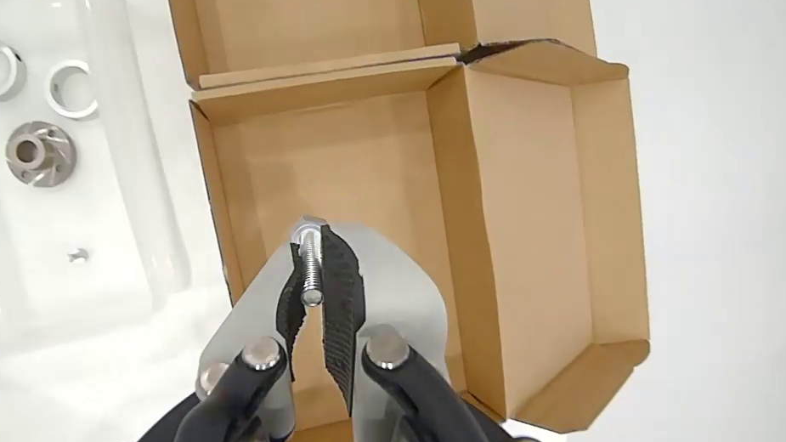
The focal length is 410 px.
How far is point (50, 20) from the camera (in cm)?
34.1
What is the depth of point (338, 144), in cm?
38.1
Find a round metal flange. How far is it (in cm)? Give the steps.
Location: (41, 154)
Endpoints: (41, 121), (41, 186)
Size in the image = 186 − 121 = 65 px
True size ≈ 5.4 cm
Distance = focal length × true size ÷ size in the image = 410 × 5.4 ÷ 65 = 34.1 cm
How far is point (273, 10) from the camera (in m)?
0.360
